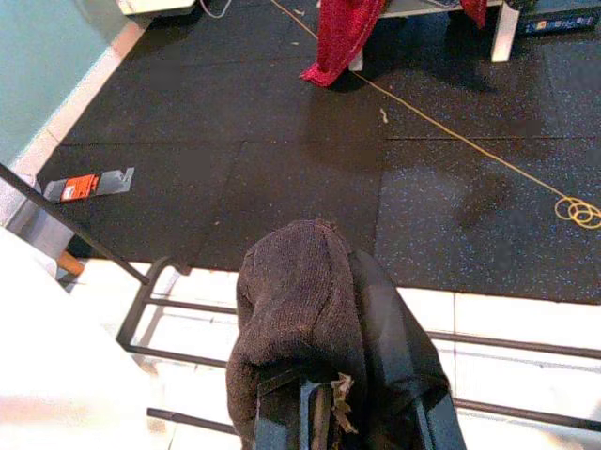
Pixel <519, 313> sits 0.764 m from the camera.
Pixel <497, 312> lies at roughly 0.775 m from the camera.
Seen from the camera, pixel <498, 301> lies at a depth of 0.783 m.
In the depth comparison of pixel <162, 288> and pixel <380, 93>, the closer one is pixel <162, 288>.
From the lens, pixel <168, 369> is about 0.880 m away.
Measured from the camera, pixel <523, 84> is 1.068 m away.
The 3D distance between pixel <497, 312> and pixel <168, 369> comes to 0.732 m.
